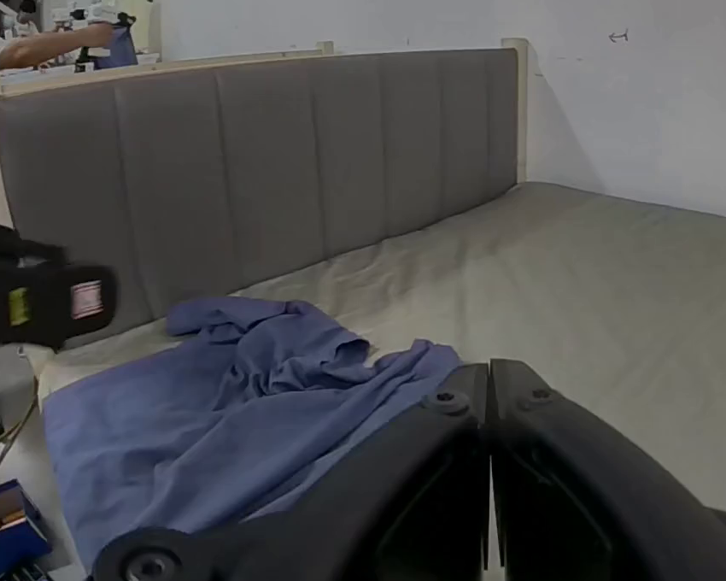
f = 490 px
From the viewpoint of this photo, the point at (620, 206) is 38.7 inches away.
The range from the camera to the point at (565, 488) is 2.9 inches.
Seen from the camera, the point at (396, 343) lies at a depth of 25.3 inches.
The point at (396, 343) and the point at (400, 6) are 48.0 inches apart.
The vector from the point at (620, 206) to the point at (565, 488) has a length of 42.7 inches.
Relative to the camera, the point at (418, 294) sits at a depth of 29.5 inches.
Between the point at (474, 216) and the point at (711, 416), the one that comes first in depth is the point at (711, 416).
